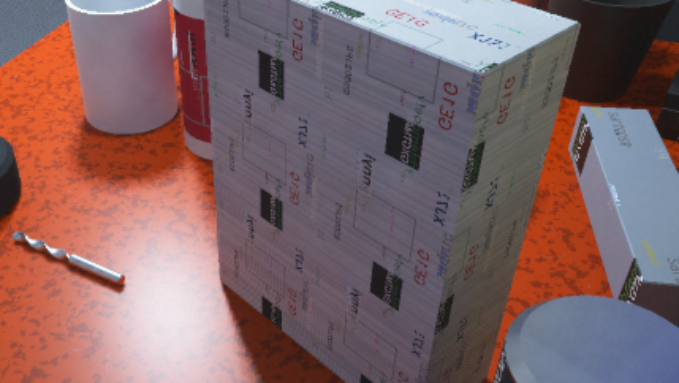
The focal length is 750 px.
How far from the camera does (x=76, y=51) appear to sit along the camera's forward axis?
559 mm

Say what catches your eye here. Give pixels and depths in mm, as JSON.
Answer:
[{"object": "cup", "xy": [610, 27], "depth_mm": 604}, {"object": "mug", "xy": [124, 53], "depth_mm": 546}]

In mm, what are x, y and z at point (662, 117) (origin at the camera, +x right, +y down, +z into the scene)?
(232, -53, 603)

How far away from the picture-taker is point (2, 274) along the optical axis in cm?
44.6

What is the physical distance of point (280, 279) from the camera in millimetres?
402

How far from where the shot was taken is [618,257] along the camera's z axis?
0.463 metres

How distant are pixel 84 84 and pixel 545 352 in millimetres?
433

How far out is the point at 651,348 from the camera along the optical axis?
26.6cm

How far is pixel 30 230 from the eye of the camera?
48.2 centimetres

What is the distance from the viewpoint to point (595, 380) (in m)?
0.253

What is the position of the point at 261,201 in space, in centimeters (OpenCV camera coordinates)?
(-4.1, 0.5, 38.4)

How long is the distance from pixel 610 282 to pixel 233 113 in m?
0.250

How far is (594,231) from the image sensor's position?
0.511 meters
